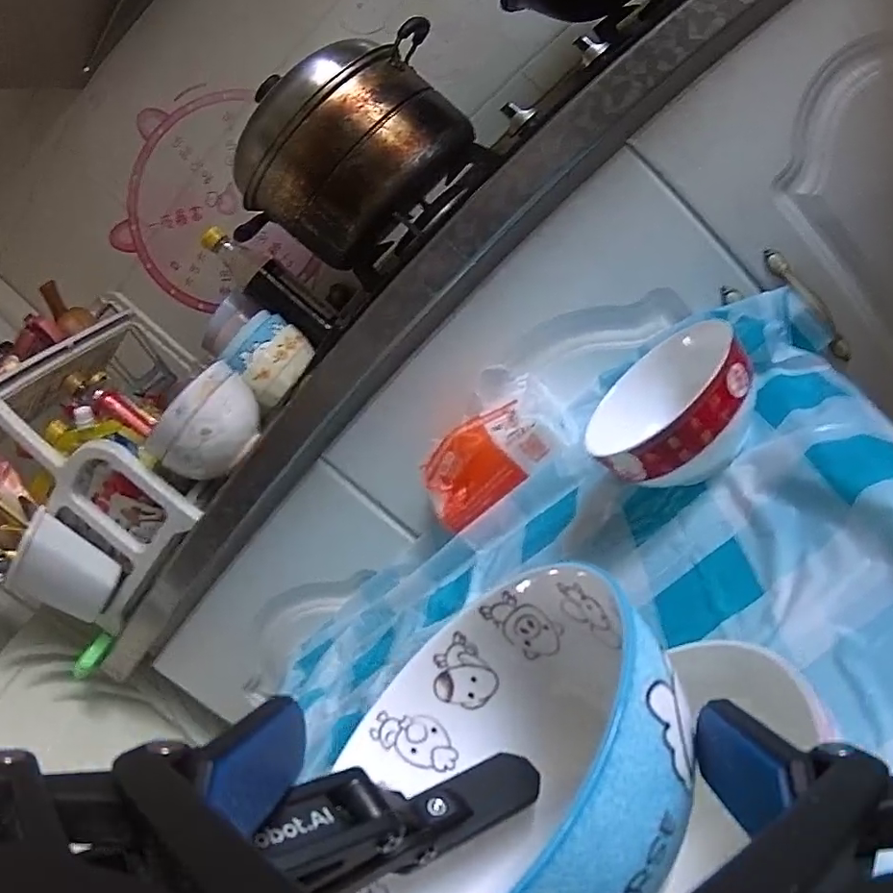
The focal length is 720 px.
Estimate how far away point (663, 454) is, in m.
0.345
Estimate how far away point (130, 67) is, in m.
0.826
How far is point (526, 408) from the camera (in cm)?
53.2
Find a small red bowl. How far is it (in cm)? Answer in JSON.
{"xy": [641, 442], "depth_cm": 34.4}
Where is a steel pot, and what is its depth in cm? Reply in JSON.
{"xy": [348, 138], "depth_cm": 61.3}
